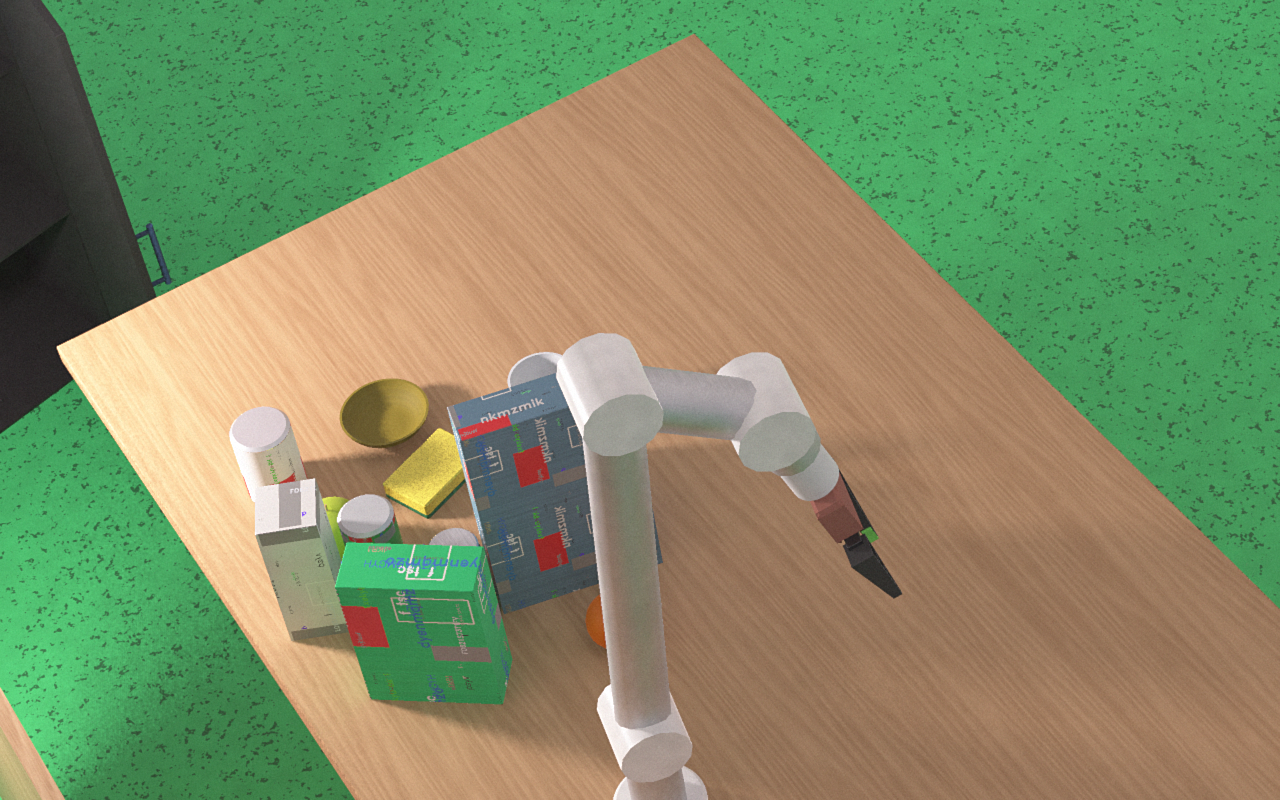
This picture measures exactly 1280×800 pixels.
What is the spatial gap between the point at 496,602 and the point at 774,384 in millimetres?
633

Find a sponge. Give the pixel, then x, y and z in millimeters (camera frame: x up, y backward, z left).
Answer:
(428, 476), at (-92, -3623, 255)

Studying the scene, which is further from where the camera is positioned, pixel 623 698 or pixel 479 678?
pixel 479 678

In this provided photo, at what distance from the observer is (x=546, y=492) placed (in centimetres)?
337.2

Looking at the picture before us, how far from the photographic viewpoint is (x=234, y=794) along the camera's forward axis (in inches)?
176.16

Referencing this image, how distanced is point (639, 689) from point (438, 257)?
1018mm

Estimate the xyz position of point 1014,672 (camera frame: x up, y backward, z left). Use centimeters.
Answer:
(-30.4, -334.6, -41.7)

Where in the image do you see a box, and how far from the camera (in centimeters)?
(529, 491), 336.3 centimeters

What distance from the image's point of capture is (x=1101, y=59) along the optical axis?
533.2cm

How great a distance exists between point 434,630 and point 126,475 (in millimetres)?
1745

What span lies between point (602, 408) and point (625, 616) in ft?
1.04

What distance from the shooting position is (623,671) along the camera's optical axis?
9.983 feet

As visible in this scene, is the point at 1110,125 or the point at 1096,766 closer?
the point at 1096,766

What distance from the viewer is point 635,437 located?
2.78 meters

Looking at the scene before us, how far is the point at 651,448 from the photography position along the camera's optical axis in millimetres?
3642

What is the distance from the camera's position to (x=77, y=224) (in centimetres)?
493.7

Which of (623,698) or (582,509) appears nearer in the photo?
(623,698)

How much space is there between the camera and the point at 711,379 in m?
2.83

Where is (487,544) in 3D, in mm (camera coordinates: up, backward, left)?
(-164, -3402, 173)
